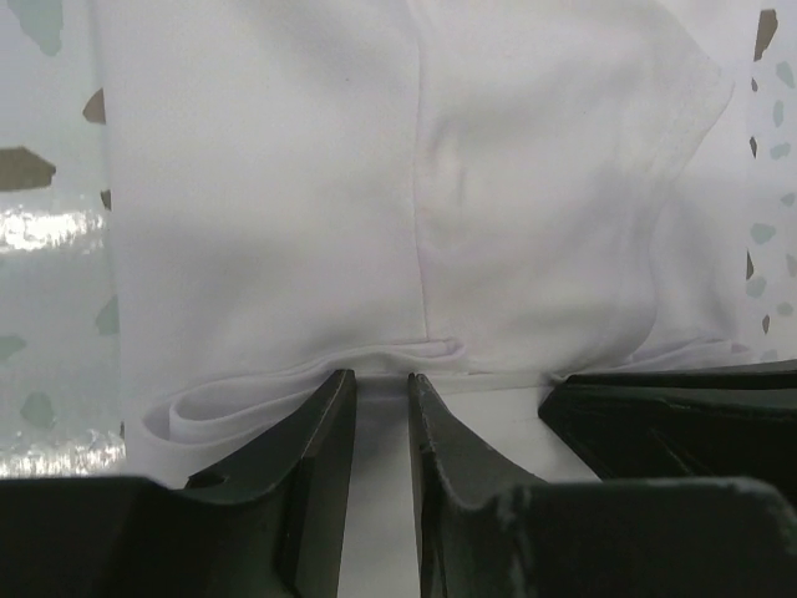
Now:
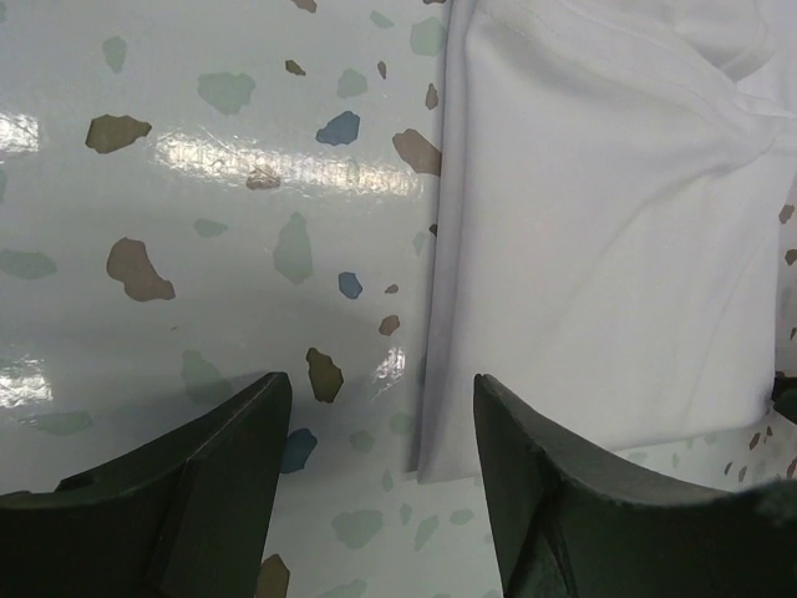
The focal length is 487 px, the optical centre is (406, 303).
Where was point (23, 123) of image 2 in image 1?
out of view
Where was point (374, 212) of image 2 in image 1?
out of view
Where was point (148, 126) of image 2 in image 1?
out of view
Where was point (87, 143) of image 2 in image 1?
out of view
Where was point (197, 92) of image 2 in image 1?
out of view
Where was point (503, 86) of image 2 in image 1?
out of view
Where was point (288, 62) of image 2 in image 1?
out of view
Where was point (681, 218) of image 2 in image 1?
out of view
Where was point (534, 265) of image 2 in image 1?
out of view
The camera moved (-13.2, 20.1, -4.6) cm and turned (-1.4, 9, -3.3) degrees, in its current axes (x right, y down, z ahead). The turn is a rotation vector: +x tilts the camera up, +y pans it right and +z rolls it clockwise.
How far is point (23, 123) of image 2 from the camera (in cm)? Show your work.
In image 1: out of view, so can't triangulate
Depth by eye ~ 11.3 cm
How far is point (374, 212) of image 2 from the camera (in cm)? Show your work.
In image 1: out of view, so can't triangulate
Depth by eye ~ 16.1 cm
